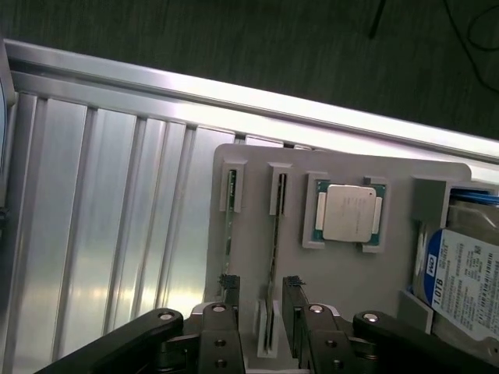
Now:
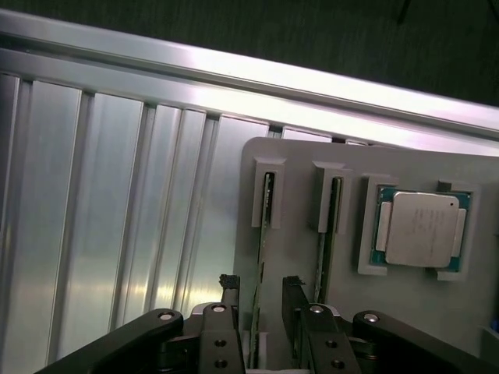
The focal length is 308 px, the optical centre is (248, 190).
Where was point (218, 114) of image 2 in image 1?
[195, 126]
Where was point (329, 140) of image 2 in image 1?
[281, 146]
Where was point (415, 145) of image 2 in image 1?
[346, 149]
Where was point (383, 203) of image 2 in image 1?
[320, 193]
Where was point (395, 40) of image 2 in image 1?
[367, 53]
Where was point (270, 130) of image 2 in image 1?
[237, 138]
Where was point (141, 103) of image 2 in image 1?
[134, 116]
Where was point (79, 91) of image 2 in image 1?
[85, 107]
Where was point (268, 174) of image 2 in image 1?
[231, 170]
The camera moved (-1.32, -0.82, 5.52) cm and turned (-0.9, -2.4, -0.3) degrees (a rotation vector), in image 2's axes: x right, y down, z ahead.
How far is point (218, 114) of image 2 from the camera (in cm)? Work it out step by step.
Match in image 1: (195, 126)
Lens distortion: small
Without the rotation = (195, 126) rotated by (0.9, 2.4, 0.3) degrees = (208, 121)
Disparity in x = 208 - 218 = -10 px
Pixels from centre = 208 - 248 = -40 px
Depth = (focal length * move right - pixels from centre * move ahead) / disparity = (308 * (-1.32) - (-40) * 5.52) / (-10) = (-406.56 - (-220.8)) / (-10) = -185.76 / (-10) = 18.6 cm
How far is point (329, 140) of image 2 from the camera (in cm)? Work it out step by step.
Match in image 1: (281, 146)
Lens distortion: small
Without the rotation = (281, 146) rotated by (0.9, 2.4, 0.3) degrees = (294, 141)
Disparity in x = 294 - 329 = -35 px
Pixels from centre = 294 - 248 = 46 px
Depth = (focal length * move right - pixels from centre * move ahead) / disparity = (308 * (-1.32) - 46 * 5.52) / (-35) = (-406.56 - 253.92) / (-35) = -660.48 / (-35) = 18.9 cm
